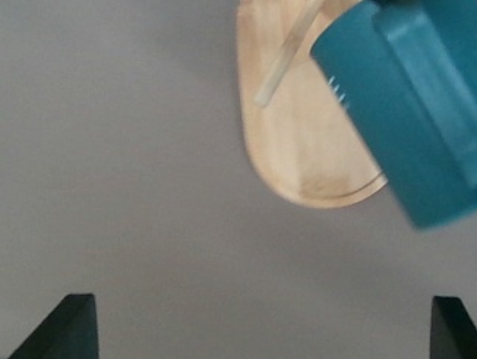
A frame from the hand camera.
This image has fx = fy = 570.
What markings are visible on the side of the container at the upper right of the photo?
The container bears a few short, pale marks.
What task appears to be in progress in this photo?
The gripper appears to be working near a container and a wooden board on a flat surface, although the exact task is not clear.
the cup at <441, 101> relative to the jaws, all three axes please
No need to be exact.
Roughly 62 millimetres right, 63 millimetres up and 47 millimetres forward.
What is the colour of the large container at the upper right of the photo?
The container is teal, a dark blue-green.
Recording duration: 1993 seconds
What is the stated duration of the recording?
The stated duration of the recording is 1993 seconds.
